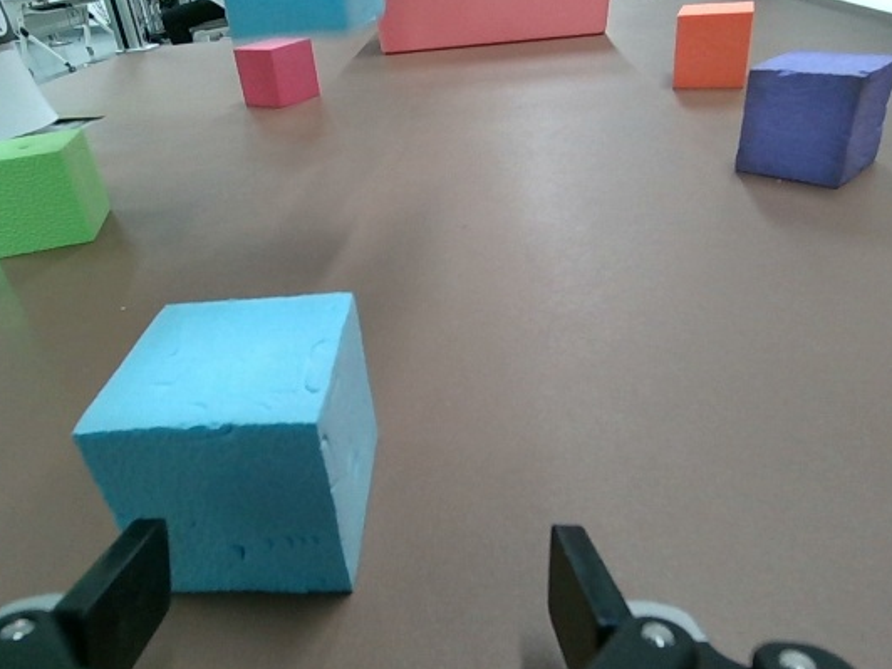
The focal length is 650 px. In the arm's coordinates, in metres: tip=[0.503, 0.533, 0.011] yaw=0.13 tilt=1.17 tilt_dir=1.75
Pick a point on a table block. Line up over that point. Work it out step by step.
Table block: at (240, 443)
Where the gripper would land: (377, 592)
Error right in the image ~ -0.024 m
Error up in the image ~ 0.002 m
Image right, in the arm's axes = (cos(yaw), sin(yaw)) = (cos(0.13), sin(0.13)) = (0.992, 0.130)
Image up, in the arm's axes = (-sin(yaw), cos(yaw)) = (-0.130, 0.992)
Move = error right * image right + error up * image up = -0.024 * (0.992, 0.130) + 0.002 * (-0.130, 0.992) = (-0.024, -0.001) m
Target = tip + move = (0.503, 0.533) + (-0.024, -0.001) = (0.479, 0.532) m
Distance to move = sqrt((-0.024)**2 + (-0.001)**2) = 0.024 m
Lined up to begin with (within 0.02 m)? 0.024 >= 0.02, so no
